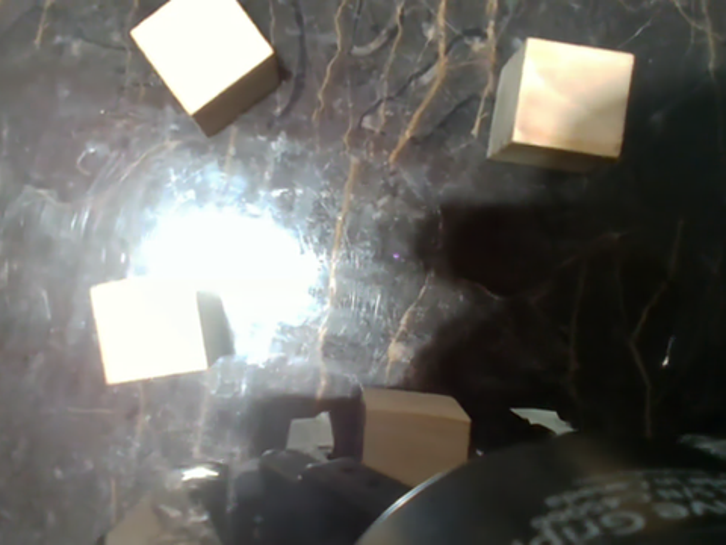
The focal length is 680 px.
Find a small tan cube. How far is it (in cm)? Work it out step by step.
Pixel: (564, 80)
Opposite edges: (497, 96), (624, 116)
Size in the image = sqrt((624 - 497)**2 + (116 - 96)**2) = 129 px
True size ~ 3.7 cm
Distance from the camera = focal length * true size / size in the image = 680 * 3.7 / 129 = 19.5 cm
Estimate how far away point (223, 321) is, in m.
0.227
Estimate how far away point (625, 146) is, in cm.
22.2
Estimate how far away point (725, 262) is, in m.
0.221
